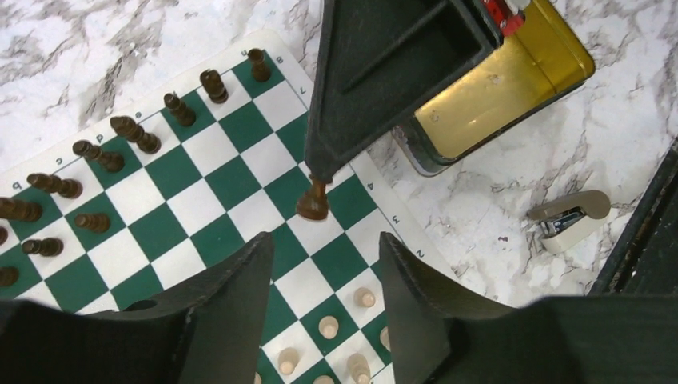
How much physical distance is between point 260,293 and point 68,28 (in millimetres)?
352

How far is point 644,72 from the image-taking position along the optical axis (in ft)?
1.19

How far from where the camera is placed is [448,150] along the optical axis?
0.32 metres

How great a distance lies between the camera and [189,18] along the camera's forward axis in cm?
32.7

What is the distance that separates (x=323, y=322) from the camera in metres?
0.28

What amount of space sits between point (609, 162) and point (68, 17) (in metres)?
0.54

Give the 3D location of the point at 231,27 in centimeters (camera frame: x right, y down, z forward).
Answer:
(-10.6, -16.1, 32.9)

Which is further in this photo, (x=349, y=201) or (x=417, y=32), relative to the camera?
(x=349, y=201)

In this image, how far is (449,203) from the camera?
31.8cm

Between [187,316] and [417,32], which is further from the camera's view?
[417,32]

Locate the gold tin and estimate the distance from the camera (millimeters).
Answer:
(512, 89), 341 millimeters

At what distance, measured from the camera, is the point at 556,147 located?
339mm

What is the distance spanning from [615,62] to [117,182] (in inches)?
19.78

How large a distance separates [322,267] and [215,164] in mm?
130

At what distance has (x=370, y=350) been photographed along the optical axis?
289 millimetres

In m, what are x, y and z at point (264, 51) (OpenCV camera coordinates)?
(-0.074, -0.137, 0.326)

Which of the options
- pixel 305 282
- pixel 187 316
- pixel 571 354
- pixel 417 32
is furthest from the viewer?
pixel 305 282

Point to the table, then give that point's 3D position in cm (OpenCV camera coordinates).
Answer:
(480, 201), at (12.8, 0.5, 32.1)

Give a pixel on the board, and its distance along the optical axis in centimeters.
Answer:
[241,180], 30.3 centimeters

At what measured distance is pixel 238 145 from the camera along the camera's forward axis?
308mm
